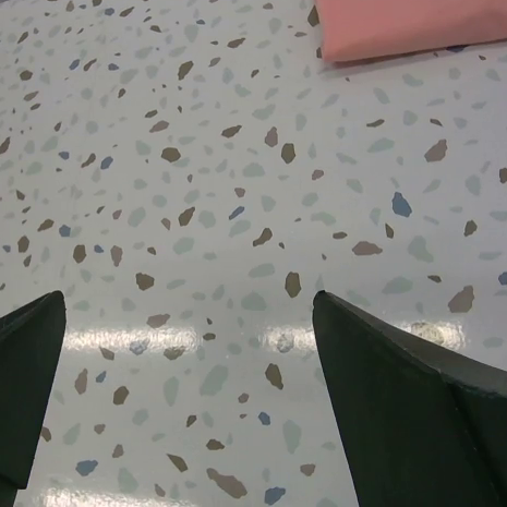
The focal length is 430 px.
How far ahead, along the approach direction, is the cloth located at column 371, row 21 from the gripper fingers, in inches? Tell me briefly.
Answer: Estimated 11.6 inches.
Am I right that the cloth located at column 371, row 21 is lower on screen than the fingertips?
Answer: No.
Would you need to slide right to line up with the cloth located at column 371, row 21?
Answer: Yes
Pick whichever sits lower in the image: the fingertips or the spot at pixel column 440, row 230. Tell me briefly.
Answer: In the image, the fingertips appear lower than the spot at pixel column 440, row 230.
